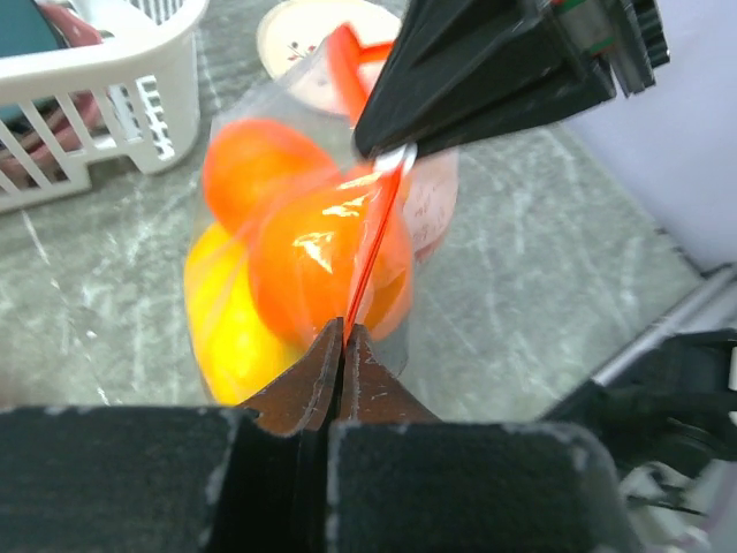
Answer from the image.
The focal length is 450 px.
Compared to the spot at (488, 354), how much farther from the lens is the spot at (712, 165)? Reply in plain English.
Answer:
The spot at (712, 165) sits 8.8 cm further back.
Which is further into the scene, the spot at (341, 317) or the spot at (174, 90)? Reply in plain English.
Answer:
That would be the spot at (174, 90).
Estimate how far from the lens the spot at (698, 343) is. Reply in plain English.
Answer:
The depth is 31.2 cm.
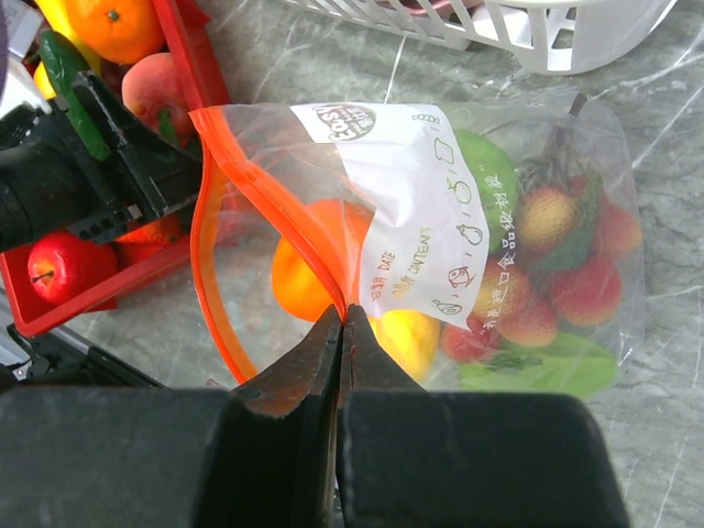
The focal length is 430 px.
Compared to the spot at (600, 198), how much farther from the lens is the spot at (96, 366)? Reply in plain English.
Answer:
The spot at (96, 366) sits 19.8 cm further back.
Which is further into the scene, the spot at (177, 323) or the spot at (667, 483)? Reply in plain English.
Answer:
That would be the spot at (177, 323).
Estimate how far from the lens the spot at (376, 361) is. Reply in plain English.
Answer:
The depth is 9.4 cm.
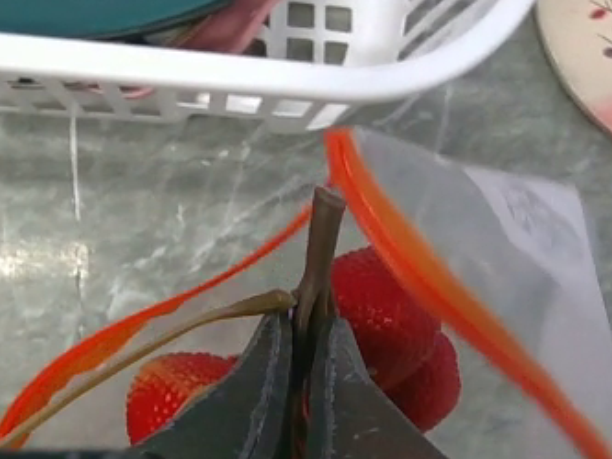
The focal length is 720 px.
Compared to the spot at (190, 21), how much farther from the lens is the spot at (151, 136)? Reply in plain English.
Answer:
The spot at (151, 136) sits 7.8 cm further back.
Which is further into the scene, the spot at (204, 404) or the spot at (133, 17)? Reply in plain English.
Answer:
That would be the spot at (133, 17).
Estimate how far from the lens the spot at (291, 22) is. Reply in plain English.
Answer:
The depth is 41.6 cm.
